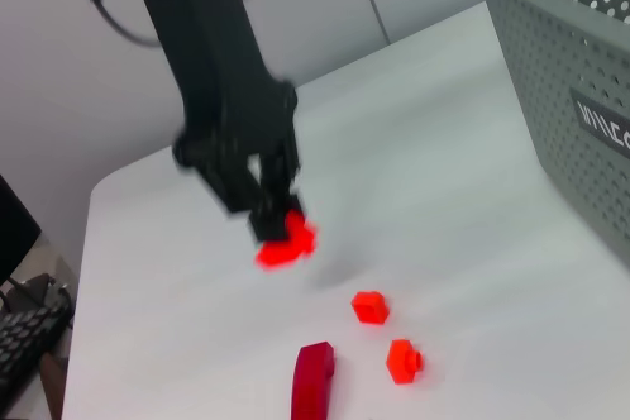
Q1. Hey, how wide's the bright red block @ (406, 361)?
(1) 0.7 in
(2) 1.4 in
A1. 1

